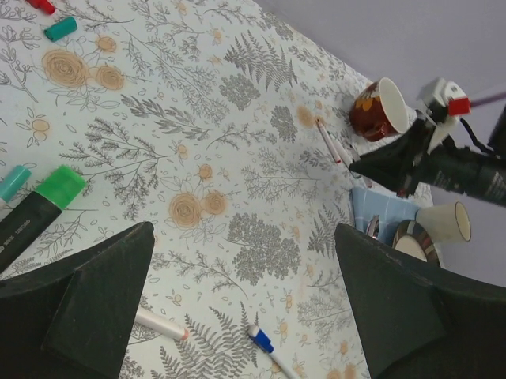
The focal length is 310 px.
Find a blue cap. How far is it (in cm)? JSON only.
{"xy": [20, 174], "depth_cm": 24.7}
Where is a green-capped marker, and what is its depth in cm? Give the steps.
Location: (43, 205)
Opposite edges: (19, 203), (45, 229)
Span in the image = √((45 - 19)² + (229 - 203)²) = 37 px
Physical span ≈ 2.7 cm
Depth = focal length · physical span / span in the image = 310 · 2.7 / 37 = 22.6 cm
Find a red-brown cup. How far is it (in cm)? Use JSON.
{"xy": [378, 114], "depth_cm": 55.2}
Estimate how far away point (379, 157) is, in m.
0.442
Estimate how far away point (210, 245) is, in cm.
35.4
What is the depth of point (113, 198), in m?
0.297
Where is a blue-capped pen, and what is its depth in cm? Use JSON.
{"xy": [257, 335], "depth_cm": 35.6}
